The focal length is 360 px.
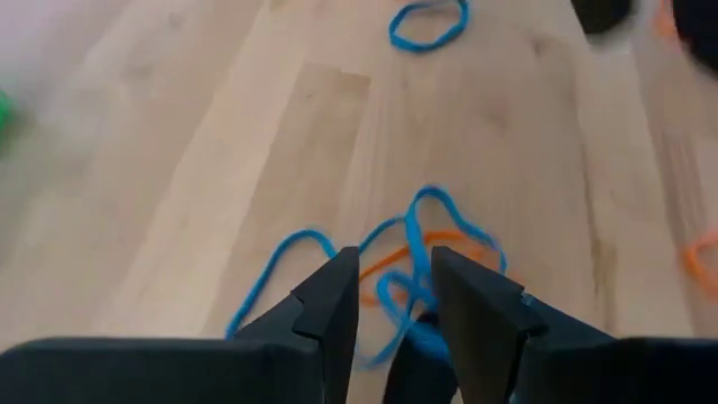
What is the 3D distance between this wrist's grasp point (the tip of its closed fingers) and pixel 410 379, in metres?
0.08

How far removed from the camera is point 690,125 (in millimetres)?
243

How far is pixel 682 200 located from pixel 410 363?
0.634 ft

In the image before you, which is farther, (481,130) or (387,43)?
(387,43)

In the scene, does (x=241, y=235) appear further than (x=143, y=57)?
No

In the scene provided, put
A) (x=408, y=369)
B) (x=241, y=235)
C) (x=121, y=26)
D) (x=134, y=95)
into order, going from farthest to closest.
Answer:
(x=121, y=26)
(x=134, y=95)
(x=241, y=235)
(x=408, y=369)

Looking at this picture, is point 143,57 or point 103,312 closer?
point 103,312

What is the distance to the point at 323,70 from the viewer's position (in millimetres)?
246

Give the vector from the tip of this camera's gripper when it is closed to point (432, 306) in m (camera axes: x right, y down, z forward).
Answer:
(0.024, 0.030, 0.068)

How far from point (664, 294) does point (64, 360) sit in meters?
0.24

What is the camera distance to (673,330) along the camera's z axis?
0.589 feet

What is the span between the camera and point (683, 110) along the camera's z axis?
24.9 cm

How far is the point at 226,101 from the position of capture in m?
0.23

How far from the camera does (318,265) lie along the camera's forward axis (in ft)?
0.60

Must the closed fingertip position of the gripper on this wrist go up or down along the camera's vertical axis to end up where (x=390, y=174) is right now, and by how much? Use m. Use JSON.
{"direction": "up", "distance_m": 0.037}

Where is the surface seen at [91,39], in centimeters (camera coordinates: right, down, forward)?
(-18.5, -11.3, 24.5)

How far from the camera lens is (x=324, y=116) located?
228 millimetres

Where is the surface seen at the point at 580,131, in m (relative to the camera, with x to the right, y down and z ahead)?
(0.142, -0.048, 0.235)

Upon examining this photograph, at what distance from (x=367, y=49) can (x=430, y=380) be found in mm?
213

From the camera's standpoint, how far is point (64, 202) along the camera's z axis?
191 millimetres

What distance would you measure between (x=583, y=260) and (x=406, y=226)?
97 millimetres

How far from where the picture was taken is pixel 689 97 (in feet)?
0.84

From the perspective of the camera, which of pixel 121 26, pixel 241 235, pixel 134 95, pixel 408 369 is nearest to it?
pixel 408 369

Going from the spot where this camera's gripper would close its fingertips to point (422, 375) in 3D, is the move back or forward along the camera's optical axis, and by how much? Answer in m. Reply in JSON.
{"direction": "forward", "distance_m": 0.049}

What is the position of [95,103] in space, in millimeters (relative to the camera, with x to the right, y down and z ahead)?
(-164, -63, 222)

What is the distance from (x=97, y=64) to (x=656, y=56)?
1.312ft

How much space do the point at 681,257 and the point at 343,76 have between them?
0.23m
